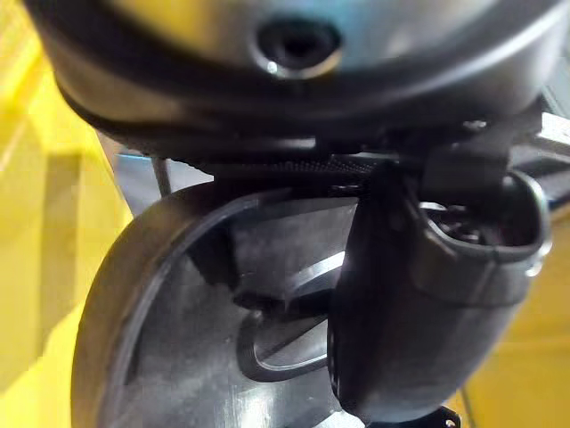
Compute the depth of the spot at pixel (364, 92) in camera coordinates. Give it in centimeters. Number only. 4.4
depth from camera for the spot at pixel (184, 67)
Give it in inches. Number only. 1.7
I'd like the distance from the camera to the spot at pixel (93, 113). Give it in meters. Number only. 0.052
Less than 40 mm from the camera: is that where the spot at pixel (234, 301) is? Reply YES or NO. NO
